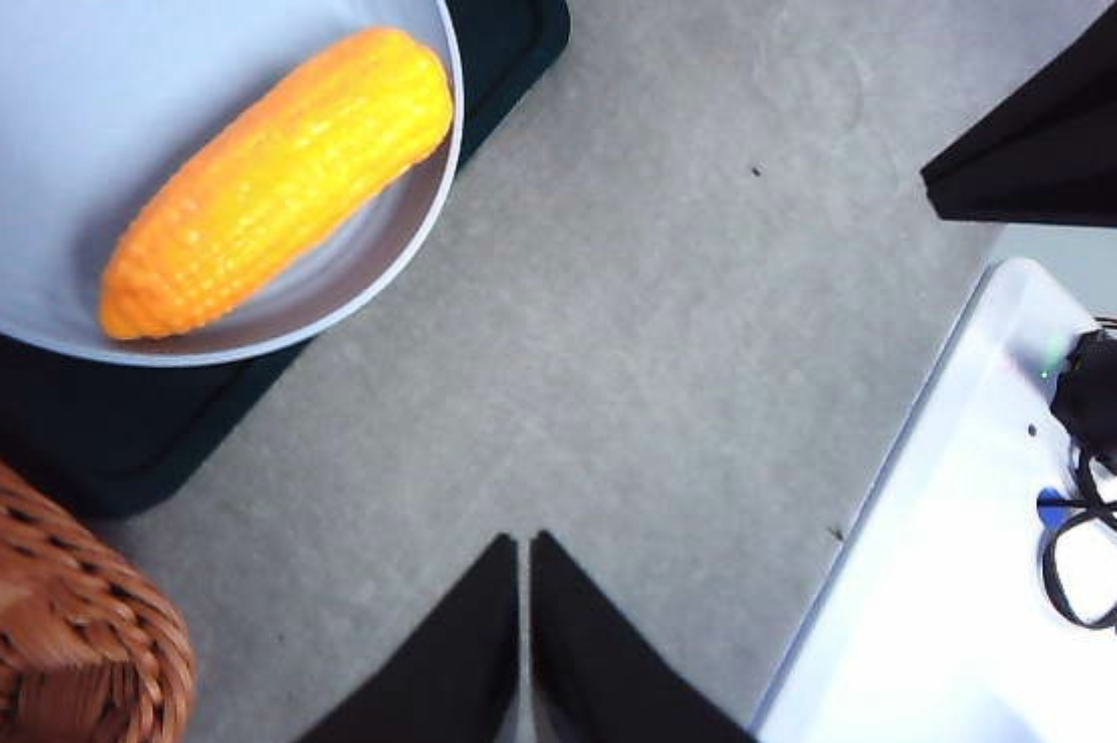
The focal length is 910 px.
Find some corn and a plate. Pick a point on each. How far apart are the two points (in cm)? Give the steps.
Corn: at (360, 111), depth ≈ 30.0 cm
Plate: at (83, 11), depth ≈ 31.6 cm
Difference in the image plane ≈ 10.5 cm
Depth difference = 31.6 − 30.0 = 1.6 cm
Straight-line distance = √(difference in the image plane² + depth difference²) = √(10.5² + 1.6²) = 10.6 cm
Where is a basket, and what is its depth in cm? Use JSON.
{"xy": [31, 663], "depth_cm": 26.0}
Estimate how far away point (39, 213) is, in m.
0.298
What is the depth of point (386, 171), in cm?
31.0
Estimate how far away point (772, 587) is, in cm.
38.5
